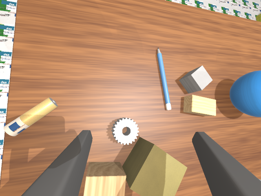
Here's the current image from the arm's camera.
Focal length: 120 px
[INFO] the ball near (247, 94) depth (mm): 175
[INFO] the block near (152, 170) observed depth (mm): 120
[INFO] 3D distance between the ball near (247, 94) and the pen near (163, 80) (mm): 122
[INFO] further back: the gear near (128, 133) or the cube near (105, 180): gear
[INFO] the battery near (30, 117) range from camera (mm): 128
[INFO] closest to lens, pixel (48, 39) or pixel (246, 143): pixel (48, 39)
